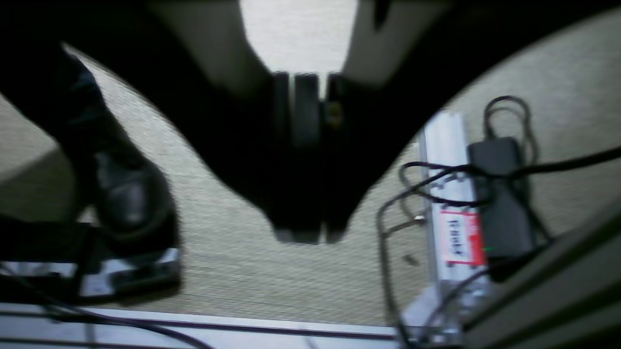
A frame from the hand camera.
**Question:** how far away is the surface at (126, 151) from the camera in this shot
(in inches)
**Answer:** 24.4

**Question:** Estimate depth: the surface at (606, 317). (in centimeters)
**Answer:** 22.4

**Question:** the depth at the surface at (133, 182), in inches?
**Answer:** 23.1

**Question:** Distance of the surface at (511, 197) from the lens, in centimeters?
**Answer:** 62.0

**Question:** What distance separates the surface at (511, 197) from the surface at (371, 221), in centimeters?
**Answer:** 21.0

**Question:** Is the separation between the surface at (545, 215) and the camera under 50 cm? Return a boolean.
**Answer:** False

